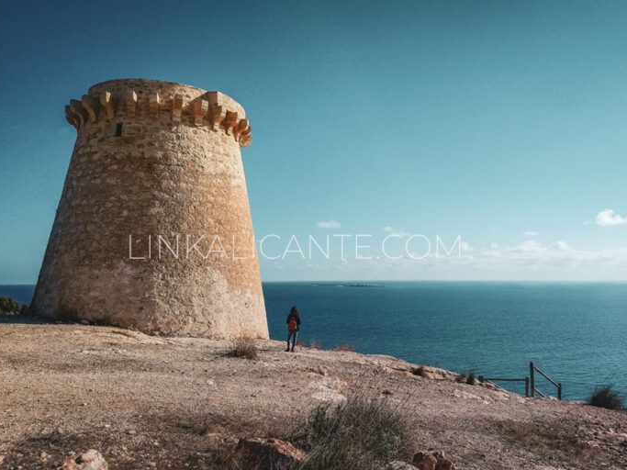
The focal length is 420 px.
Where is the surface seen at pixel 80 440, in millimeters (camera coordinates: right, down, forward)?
(-2298, 2021, 4111)

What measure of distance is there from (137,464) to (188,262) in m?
8.72

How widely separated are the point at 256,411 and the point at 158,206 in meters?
8.16

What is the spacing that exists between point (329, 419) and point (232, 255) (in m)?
9.21

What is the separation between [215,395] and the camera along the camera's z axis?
6.37 m

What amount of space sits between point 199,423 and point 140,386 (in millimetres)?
1850

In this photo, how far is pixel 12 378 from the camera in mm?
6200

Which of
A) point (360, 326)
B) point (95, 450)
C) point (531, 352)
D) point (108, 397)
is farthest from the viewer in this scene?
point (360, 326)

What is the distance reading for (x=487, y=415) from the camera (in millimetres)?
7440

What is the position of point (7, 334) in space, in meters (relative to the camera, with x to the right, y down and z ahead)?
(-6.84, 2.23, 9.33)

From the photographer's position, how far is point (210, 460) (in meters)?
4.00

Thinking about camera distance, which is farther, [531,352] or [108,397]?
[531,352]

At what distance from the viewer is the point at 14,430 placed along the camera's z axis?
4.26m

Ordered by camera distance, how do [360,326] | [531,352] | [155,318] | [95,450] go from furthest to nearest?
1. [360,326]
2. [531,352]
3. [155,318]
4. [95,450]

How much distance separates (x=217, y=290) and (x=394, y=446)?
867cm

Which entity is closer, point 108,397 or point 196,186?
point 108,397

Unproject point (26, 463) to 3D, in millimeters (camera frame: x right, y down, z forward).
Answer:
(-2483, 1970, 3602)

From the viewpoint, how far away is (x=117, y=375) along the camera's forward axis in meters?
6.88

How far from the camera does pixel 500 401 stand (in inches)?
349

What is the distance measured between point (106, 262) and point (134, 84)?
5.41 metres

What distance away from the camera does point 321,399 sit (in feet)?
22.6

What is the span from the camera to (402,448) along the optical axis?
16.1ft

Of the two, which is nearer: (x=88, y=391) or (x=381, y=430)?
(x=381, y=430)
